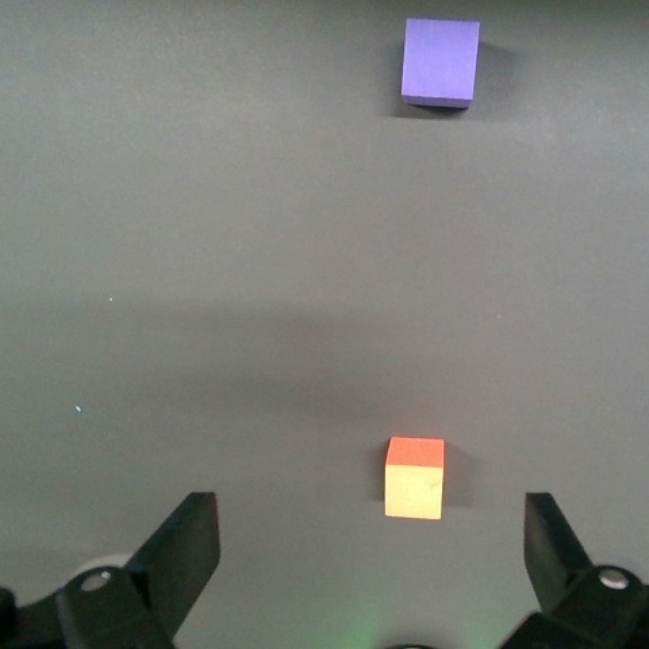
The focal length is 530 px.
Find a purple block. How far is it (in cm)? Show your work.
Pixel: (438, 77)
Edge pixels: (403, 60), (474, 65)
Size in the image = sqrt((474 - 403)^2 + (65 - 60)^2) = 71 px
Real size ≈ 5.9 cm
Distance from the camera = focal length * real size / size in the image = 530 * 5.9 / 71 = 44.0 cm
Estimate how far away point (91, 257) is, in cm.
57.1
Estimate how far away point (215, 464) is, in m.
0.63
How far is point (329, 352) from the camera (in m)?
0.57
